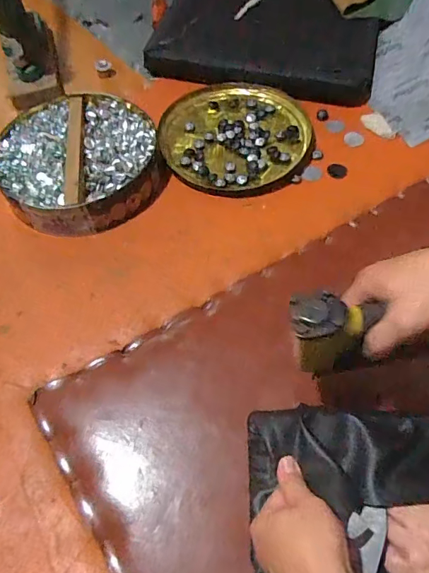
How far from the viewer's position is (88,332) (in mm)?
601

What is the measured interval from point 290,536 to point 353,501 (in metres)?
0.095

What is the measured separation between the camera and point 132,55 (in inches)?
37.83

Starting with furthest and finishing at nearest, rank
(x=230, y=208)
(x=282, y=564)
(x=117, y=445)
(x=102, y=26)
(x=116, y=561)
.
(x=102, y=26) > (x=230, y=208) > (x=117, y=445) > (x=116, y=561) > (x=282, y=564)

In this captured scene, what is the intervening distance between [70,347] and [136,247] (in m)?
0.171

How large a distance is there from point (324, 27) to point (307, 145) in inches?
11.34

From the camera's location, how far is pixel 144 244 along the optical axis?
65.8 cm

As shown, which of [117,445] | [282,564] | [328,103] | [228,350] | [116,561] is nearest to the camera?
[282,564]

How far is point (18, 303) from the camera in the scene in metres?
0.625

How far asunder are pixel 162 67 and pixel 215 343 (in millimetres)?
571

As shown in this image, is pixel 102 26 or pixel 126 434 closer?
pixel 126 434

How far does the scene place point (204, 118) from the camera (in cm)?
80.6

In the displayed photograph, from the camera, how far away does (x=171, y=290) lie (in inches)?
24.84

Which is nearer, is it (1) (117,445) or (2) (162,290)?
(1) (117,445)

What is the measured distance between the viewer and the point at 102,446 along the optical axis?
52.3 cm

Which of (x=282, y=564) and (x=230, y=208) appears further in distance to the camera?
(x=230, y=208)

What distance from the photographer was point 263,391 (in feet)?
1.836

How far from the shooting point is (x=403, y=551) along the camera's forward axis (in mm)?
415

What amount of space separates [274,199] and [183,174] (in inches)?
6.01

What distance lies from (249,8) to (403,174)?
1.471ft

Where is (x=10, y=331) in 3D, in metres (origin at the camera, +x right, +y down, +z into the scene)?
(-0.278, 0.061, 0.603)

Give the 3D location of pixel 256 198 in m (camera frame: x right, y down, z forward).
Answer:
(0.067, -0.141, 0.712)

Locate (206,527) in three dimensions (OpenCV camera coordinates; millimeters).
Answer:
(-9, 261, 487)
